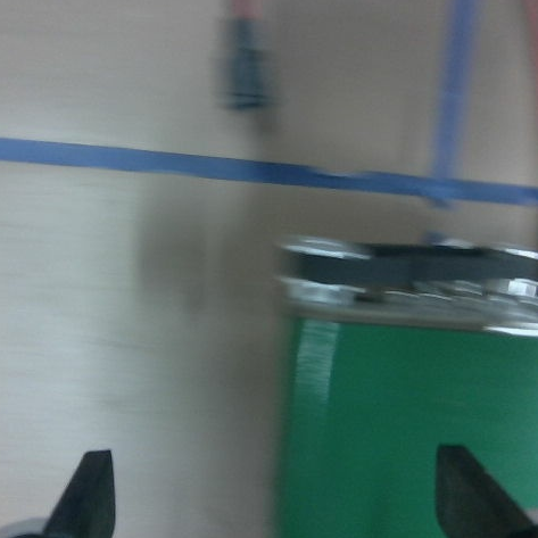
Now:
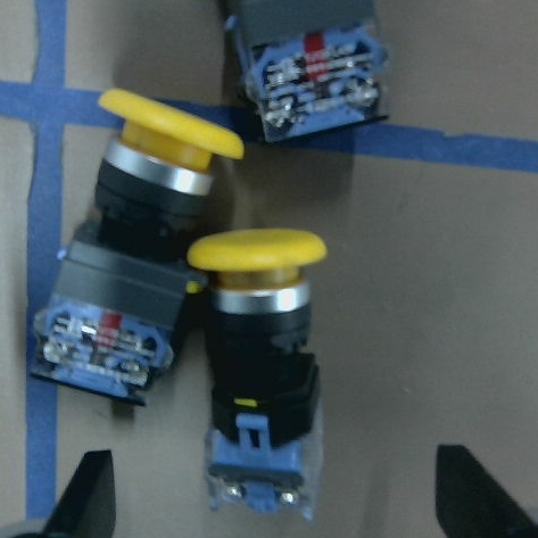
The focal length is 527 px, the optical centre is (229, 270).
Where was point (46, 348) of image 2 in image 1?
out of view
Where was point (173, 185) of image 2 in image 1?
out of view
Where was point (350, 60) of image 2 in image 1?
out of view
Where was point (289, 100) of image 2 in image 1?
out of view
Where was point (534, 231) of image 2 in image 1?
out of view
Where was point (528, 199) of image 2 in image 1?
out of view
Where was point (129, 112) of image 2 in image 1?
out of view
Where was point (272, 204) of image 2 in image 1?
out of view
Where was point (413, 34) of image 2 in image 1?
out of view
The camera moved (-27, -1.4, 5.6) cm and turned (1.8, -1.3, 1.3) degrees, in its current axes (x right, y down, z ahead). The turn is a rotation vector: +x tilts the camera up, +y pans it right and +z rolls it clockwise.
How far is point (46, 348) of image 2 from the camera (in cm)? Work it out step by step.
Same point in image 1: out of view, so can't triangulate
Depth by eye ≈ 14.0 cm
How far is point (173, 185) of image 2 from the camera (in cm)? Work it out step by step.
Same point in image 1: out of view, so can't triangulate
Depth by eye ≈ 13.1 cm
